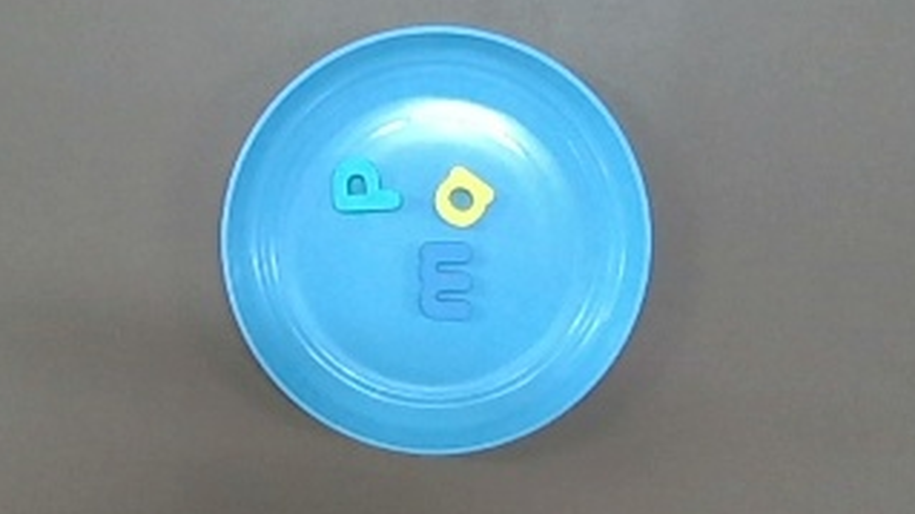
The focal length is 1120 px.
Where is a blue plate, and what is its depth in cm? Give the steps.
Pixel: (440, 222)
Edge pixels: (222, 239), (649, 239)
Size in pixels = 649 - 222 = 427 px
Actual size ≈ 19.7 cm
Depth = focal length × actual size / size in pixels = 1120 × 19.7 / 427 = 51.7 cm
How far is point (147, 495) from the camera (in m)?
0.564
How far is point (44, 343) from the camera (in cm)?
54.9
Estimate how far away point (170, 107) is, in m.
0.525
